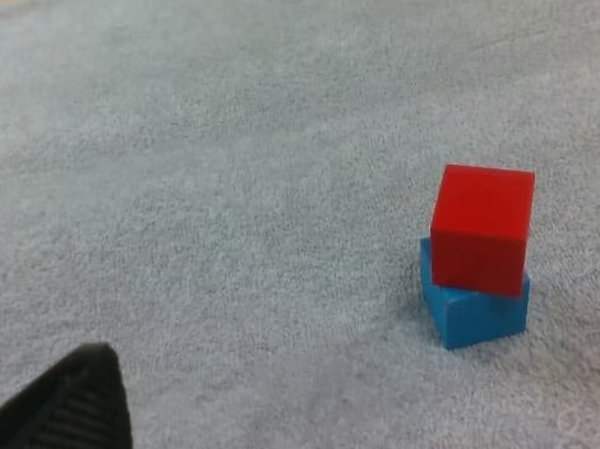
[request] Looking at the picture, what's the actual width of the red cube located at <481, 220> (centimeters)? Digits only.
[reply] 3.4
